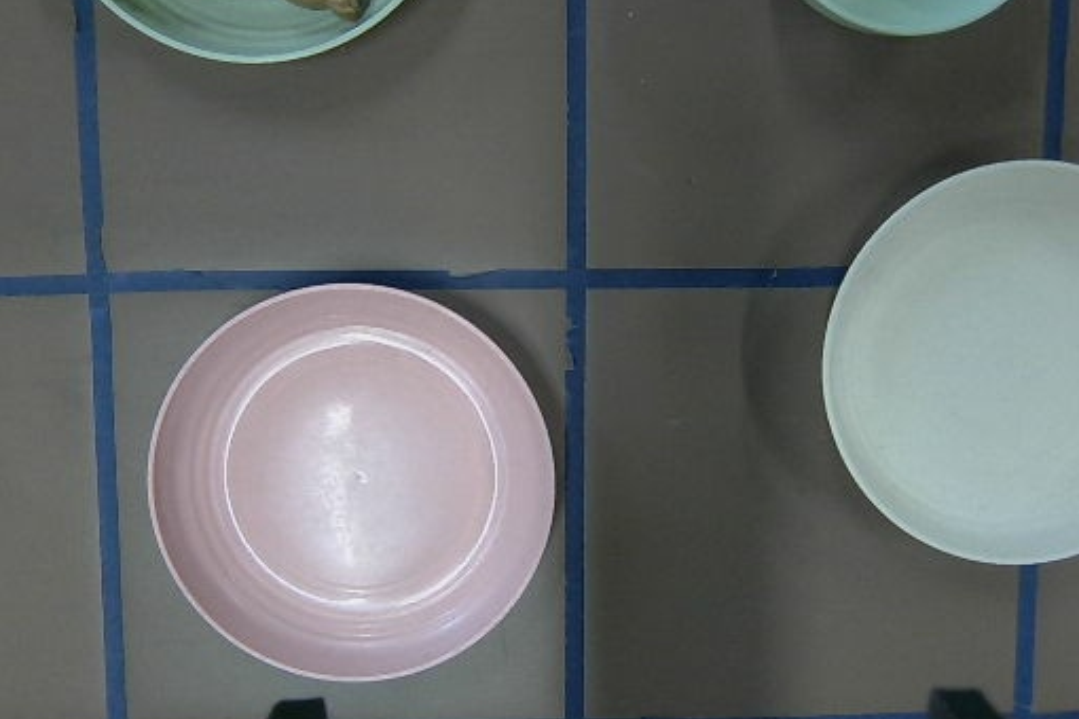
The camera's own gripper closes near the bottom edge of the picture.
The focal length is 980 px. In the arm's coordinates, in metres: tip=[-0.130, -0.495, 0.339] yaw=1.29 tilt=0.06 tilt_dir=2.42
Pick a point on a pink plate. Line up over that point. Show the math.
Pink plate: pixel (354, 455)
Going straight down, the gripper lands at: (557, 438)
Gap right in the image ≈ -0.105 m
Gap up in the image ≈ -0.006 m
Image right, in the arm's axes = (cos(yaw), sin(yaw)) = (cos(1.29), sin(1.29)) = (0.277, 0.961)
Image up, in the arm's axes = (-sin(yaw), cos(yaw)) = (-0.961, 0.277)
Move = gap right × image right + gap up × image up = -0.105 × (0.277, 0.961) + (-0.006) × (-0.961, 0.277) = (-0.023, -0.103) m
Target = tip + move = (-0.130, -0.495) + (-0.023, -0.103) = (-0.153, -0.598) m
Distance to move = √((-0.023)² + (-0.103)²) = 0.106 m
Lined up already (within 0.02 m)? 0.106 ≥ 0.02, so no
